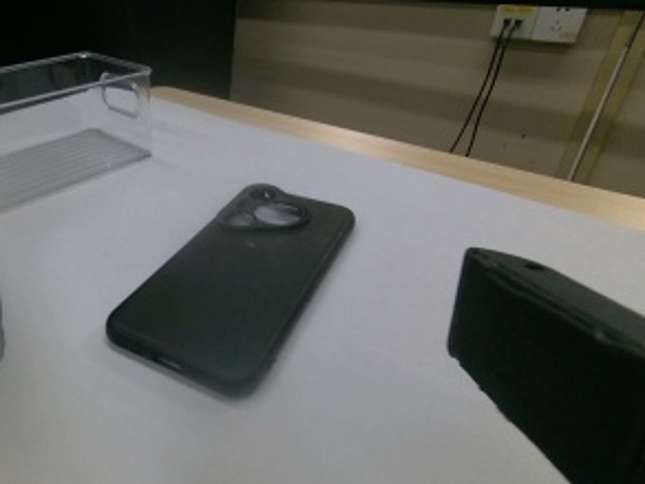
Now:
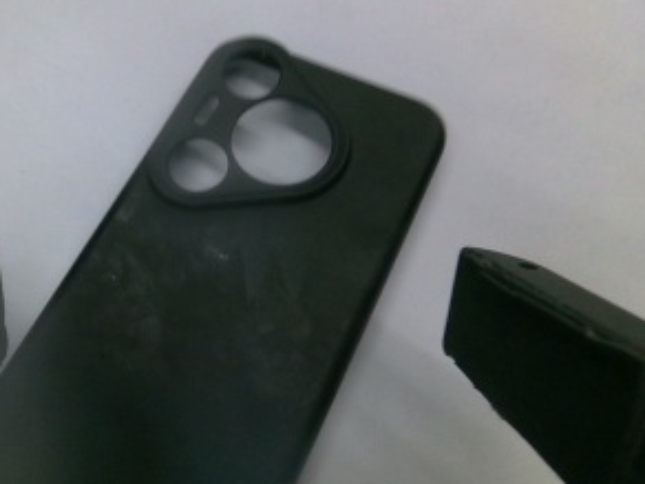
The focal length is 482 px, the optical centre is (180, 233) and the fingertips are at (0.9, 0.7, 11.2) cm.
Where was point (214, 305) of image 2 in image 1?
[250, 258]
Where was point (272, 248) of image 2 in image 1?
[277, 243]
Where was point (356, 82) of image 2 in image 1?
[311, 200]
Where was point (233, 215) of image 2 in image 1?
[257, 233]
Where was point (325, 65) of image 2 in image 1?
[296, 192]
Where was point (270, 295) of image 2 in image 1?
[276, 255]
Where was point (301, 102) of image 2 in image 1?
[286, 203]
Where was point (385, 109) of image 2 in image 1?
[325, 204]
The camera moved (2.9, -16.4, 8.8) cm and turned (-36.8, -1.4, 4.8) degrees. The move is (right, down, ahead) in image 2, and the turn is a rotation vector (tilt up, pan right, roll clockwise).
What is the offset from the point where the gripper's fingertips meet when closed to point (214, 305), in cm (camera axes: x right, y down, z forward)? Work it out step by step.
Match in image 1: (250, 258)
Lens distortion: small
Without the rotation = (250, 258) rotated by (36.8, 1.4, -4.8) degrees = (265, -99)
Parallax in y = -99 - 305 = -404 px
Pixels from centre = -99 - 233 = -332 px
Depth = (focal length * move down - pixels from centre * move ahead) / parallax = (482 * (-16.4) - (-332) * 8.8) / (-404) = (-7904.8 - (-2921.6)) / (-404) = -4983.2 / (-404) = 12.3 cm
Right of the camera = (x - centre x) * depth / focal length = (214 - 180) * 12.3 / 482 = 0.9 cm
Down from the camera = (y - centre y) * depth / focal length = (305 - 233) * 12.3 / 482 = 1.8 cm
Offset = (right, down, depth) - fingertips = (0.9, 1.8, 12.3) - (0.9, 0.7, 11.2) = (0.0, 1.1, 1.1) cm
Would closing now pinch that exact spot? maybe
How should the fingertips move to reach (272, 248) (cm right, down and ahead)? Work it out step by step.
Match in image 1: (277, 243)
Lens distortion: small
Without the rotation = (277, 243) rotated by (36.8, 1.4, -4.8) degrees = (299, -125)
Parallax in y = -125 - 248 = -373 px
Pixels from centre = -125 - 233 = -358 px
Depth = (focal length * move down - pixels from centre * move ahead) / parallax = (482 * (-16.4) - (-358) * 8.8) / (-373) = (-7904.8 - (-3150.4)) / (-373) = -4754.4 / (-373) = 12.7 cm
Right of the camera = (x - centre x) * depth / focal length = (272 - 180) * 12.7 / 482 = 2.4 cm
Down from the camera = (y - centre y) * depth / focal length = (248 - 233) * 12.7 / 482 = 0.4 cm
Offset = (right, down, depth) - fingertips = (2.4, 0.4, 12.7) - (0.9, 0.7, 11.2) = (1.5, -0.3, 1.5) cm
Would closing now pinch that exact spot? maybe
